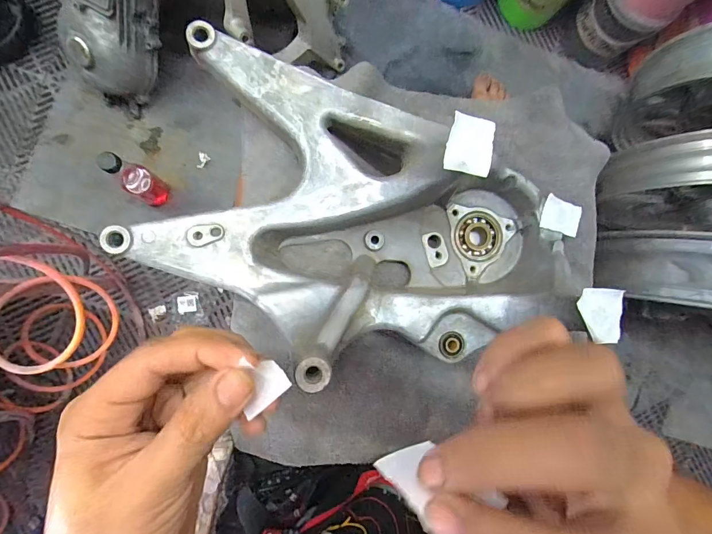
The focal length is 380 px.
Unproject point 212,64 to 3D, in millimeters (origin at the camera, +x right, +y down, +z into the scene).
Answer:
(-112, -158, 295)

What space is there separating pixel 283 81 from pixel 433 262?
0.654 feet

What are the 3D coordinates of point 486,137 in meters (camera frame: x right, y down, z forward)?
(0.083, -0.083, 0.242)

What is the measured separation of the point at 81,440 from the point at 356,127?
0.267 m

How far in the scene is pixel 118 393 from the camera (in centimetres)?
16.0

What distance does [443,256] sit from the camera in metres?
0.354

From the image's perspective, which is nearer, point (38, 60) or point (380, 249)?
point (380, 249)

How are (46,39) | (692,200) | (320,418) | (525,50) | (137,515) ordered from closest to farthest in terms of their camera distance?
(137,515) < (320,418) < (692,200) < (46,39) < (525,50)

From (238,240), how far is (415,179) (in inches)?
5.63

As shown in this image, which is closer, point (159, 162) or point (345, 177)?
point (345, 177)

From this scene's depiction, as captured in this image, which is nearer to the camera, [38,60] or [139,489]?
[139,489]

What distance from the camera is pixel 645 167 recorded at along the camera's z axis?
68.0cm

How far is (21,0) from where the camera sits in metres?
0.705

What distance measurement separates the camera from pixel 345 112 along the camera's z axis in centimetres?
30.4

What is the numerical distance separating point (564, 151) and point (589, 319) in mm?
195

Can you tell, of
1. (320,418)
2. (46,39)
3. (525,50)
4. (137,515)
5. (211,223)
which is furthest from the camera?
(525,50)

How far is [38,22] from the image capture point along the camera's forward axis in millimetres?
723

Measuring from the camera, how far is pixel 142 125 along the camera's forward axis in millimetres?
759

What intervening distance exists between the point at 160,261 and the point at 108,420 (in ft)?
0.485

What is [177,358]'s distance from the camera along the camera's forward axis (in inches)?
6.38

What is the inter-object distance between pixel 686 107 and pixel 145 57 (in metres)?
1.010

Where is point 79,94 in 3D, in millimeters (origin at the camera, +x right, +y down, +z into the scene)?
(-545, -340, 747)

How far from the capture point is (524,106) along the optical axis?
15.51 inches
